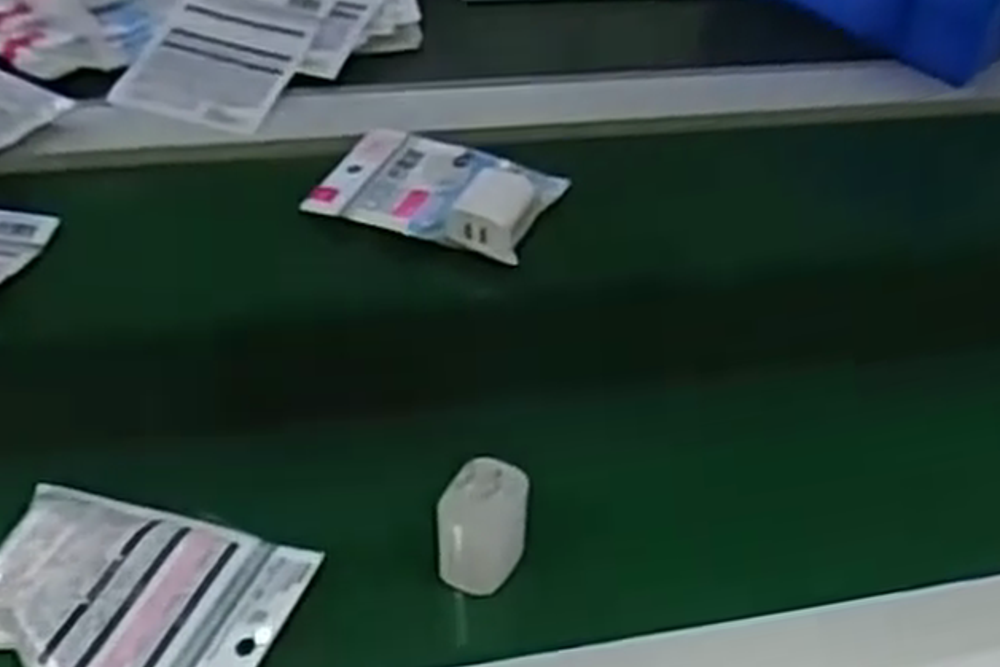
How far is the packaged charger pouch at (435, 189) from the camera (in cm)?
74.9
